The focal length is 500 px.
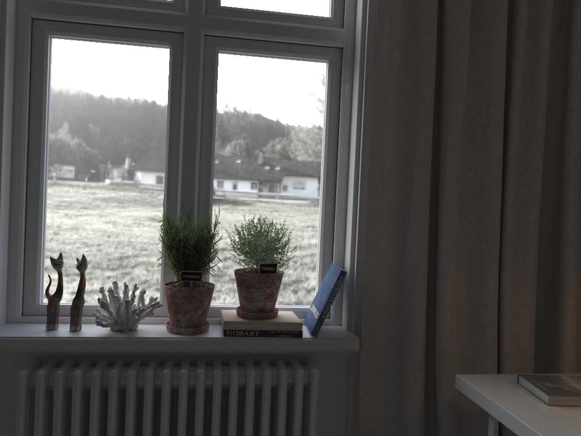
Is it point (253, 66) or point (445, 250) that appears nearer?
point (445, 250)

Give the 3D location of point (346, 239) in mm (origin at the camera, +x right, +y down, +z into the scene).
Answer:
(186, 76, 1662)

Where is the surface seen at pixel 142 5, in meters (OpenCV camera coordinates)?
(-0.47, -0.66, 1.59)

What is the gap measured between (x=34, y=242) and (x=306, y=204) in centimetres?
87

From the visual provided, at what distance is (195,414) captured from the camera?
1425 millimetres

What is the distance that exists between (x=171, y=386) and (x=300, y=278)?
538 mm

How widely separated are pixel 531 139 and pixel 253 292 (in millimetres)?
985

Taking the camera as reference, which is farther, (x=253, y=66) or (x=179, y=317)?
(x=253, y=66)

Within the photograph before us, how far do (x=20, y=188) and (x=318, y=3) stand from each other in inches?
44.2

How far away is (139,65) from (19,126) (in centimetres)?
41

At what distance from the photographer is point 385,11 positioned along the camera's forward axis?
1.50 m

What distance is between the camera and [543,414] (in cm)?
112

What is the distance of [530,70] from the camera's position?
1.59m

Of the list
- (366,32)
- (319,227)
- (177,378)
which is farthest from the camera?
(319,227)

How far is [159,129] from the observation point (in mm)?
1628

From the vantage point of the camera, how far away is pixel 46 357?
58.3 inches

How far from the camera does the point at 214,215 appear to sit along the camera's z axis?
5.46 feet

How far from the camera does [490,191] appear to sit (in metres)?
1.53

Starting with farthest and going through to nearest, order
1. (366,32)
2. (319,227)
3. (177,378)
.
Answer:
(319,227) > (366,32) > (177,378)

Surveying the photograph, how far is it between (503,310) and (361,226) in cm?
50

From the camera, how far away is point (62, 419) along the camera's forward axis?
4.51ft

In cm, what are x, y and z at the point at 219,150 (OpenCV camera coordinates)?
(-23, -22, 166)

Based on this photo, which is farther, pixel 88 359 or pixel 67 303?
pixel 67 303
